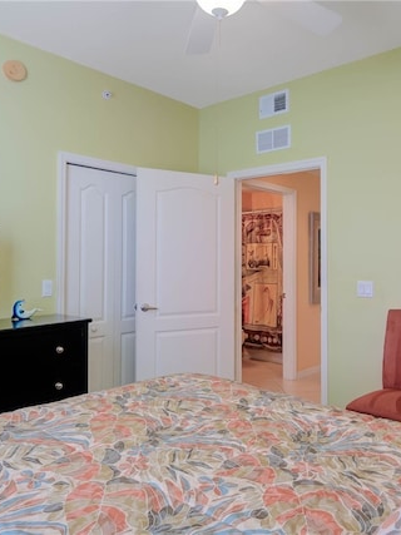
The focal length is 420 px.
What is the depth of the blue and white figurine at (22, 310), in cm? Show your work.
Opposite edges: (11, 310), (38, 310)
Real span ≈ 17.1 cm
Apparent span = 38 - 11 = 27 px
Depth = focal length · real span / apparent span = 420 · 17.1 / 27 = 266.0 cm
